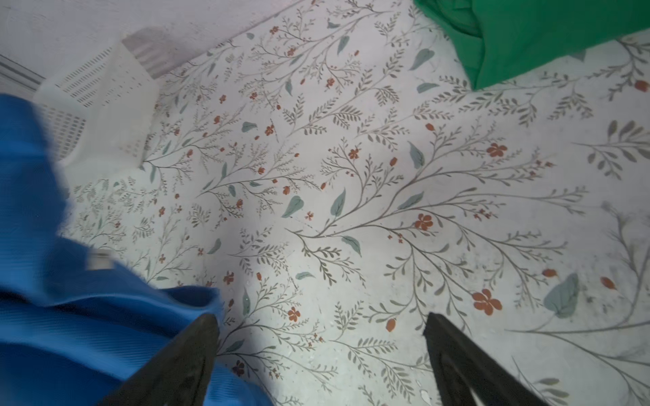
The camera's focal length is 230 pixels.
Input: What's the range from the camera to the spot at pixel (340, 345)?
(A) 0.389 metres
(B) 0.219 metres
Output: B
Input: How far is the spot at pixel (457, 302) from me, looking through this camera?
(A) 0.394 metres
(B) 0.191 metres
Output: B
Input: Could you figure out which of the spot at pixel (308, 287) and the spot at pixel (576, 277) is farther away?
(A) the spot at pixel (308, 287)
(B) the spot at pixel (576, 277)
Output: A
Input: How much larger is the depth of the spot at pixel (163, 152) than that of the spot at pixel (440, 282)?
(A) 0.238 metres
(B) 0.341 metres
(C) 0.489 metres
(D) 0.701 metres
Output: A
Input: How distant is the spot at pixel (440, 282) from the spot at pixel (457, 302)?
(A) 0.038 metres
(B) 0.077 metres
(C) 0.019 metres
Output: C
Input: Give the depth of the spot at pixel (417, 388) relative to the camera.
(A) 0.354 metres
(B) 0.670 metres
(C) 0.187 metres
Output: C
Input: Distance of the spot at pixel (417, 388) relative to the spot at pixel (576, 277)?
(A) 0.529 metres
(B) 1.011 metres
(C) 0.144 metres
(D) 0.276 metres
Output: C
